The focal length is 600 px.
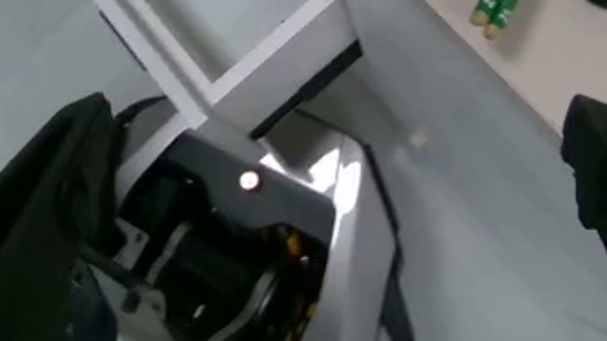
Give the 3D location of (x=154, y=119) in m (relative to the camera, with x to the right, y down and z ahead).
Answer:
(-0.223, -0.076, 0.882)

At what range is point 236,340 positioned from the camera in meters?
0.830

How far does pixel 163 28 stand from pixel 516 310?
65.1cm

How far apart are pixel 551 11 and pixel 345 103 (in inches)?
28.62

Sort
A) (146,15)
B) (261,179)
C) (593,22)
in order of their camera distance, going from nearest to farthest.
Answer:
(593,22)
(146,15)
(261,179)

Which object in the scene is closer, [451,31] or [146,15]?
[451,31]

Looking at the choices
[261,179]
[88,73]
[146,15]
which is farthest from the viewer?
[88,73]

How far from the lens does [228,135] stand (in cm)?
63.2

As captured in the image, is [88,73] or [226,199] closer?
[226,199]

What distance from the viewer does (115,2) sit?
56.5 cm

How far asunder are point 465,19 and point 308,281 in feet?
2.245

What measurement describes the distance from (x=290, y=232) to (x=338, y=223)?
9.4cm

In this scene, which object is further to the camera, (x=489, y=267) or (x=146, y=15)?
(x=489, y=267)

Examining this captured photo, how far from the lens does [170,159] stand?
868 mm

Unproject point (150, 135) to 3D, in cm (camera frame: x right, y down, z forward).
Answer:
(-22.6, -5.1, 87.5)

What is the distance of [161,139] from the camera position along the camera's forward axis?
860mm

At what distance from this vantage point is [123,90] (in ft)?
3.735

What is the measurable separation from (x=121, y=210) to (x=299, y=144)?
0.292m

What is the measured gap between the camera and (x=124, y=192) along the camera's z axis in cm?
87.2

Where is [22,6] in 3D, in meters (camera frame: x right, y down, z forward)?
(-0.580, -0.339, 1.203)

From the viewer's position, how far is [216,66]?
71.5 centimetres

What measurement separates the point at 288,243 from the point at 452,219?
0.835 feet

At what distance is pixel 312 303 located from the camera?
0.838 meters
